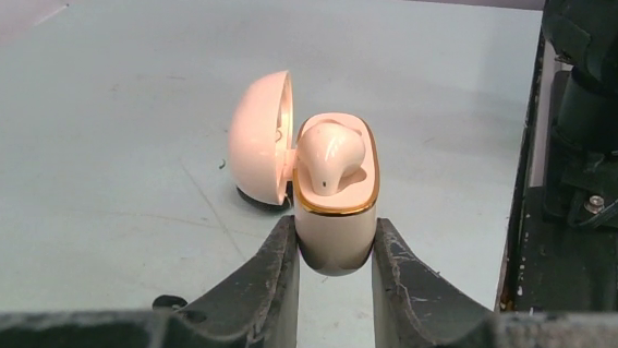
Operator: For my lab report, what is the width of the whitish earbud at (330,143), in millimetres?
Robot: Side to side, the width of the whitish earbud at (330,143) is about 16 millimetres.
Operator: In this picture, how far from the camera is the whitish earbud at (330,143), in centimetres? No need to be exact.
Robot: The whitish earbud at (330,143) sits 12 centimetres from the camera.
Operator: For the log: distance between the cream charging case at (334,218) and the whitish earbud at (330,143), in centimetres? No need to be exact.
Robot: The estimated distance from the whitish earbud at (330,143) to the cream charging case at (334,218) is 2 centimetres.
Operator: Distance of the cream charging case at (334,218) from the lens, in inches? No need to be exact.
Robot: The camera sees the cream charging case at (334,218) at a depth of 5 inches.
